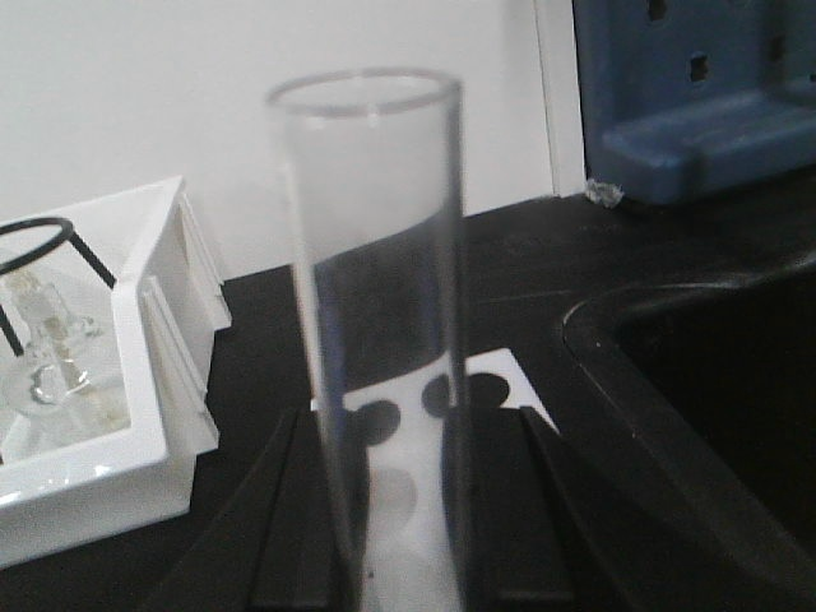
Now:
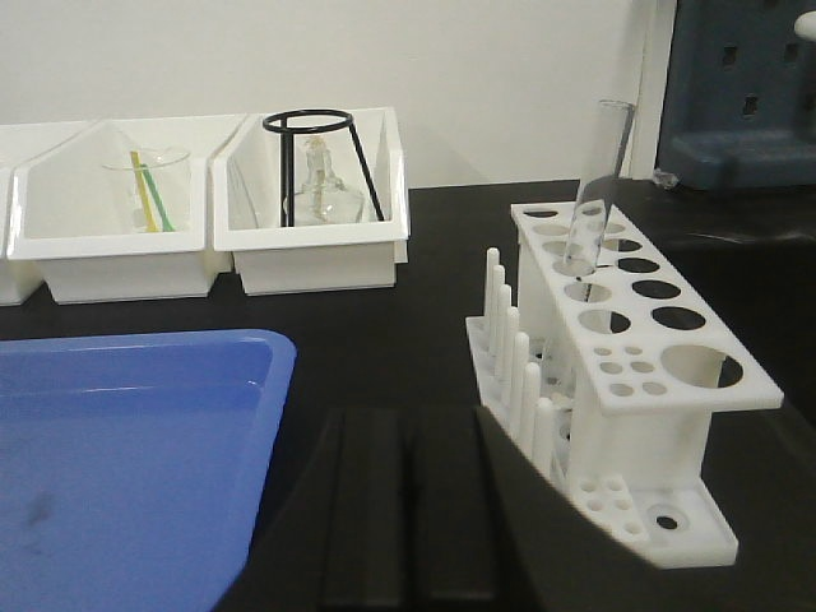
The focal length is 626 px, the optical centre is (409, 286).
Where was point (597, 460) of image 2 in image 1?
out of view
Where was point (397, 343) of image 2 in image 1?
out of view
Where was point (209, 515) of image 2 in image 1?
out of view
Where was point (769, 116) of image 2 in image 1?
[726, 78]
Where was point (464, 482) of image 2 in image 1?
on the gripper
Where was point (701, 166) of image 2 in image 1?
[652, 171]
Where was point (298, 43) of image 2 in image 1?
[25, 106]
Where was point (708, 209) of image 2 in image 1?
[675, 233]
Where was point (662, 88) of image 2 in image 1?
[573, 68]
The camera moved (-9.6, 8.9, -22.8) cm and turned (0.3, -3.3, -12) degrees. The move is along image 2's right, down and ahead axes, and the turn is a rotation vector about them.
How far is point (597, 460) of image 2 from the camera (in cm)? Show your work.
Same point in image 1: out of view, so can't triangulate
Depth by eye ≈ 29.9 cm
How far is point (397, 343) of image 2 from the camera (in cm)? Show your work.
Same point in image 1: out of view, so can't triangulate
Depth by eye ≈ 46.3 cm
